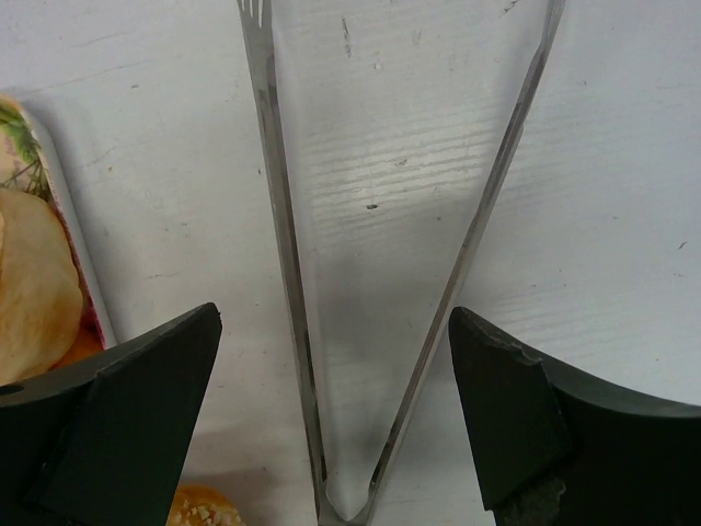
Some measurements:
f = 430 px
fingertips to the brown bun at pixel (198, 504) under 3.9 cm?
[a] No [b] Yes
[a] No

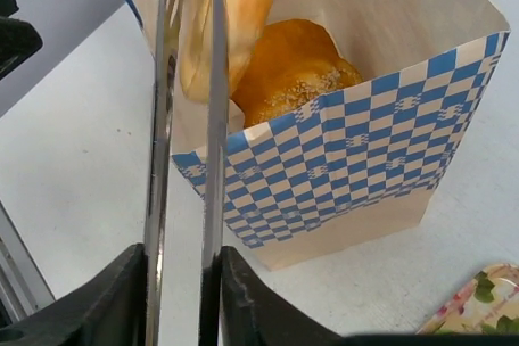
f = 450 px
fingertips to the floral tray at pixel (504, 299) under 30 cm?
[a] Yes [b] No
[b] No

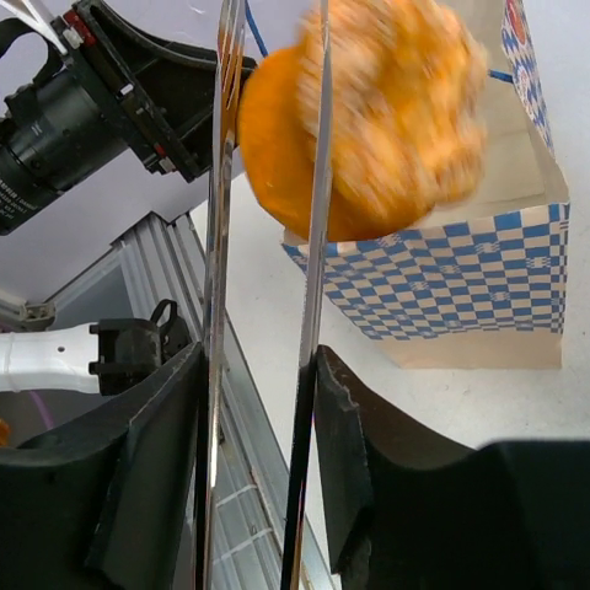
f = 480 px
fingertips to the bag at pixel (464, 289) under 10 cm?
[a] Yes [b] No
[b] No

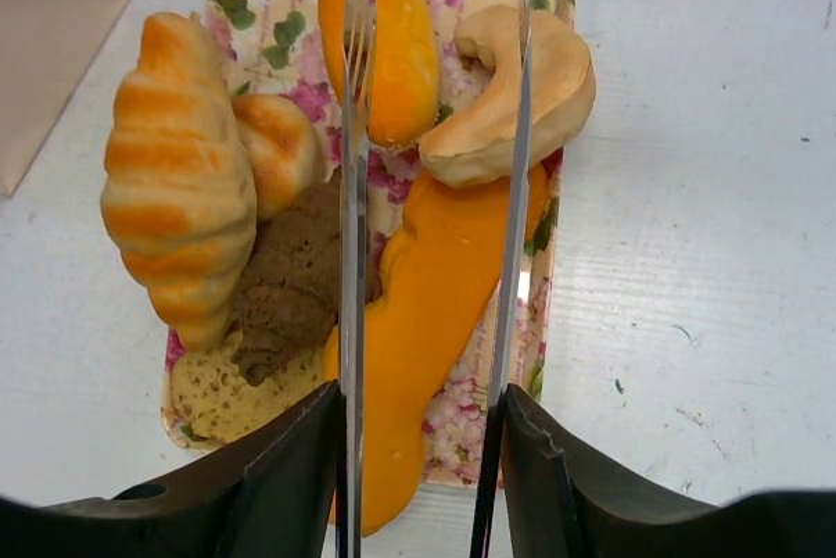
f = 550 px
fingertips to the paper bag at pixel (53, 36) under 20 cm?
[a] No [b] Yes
[a] No

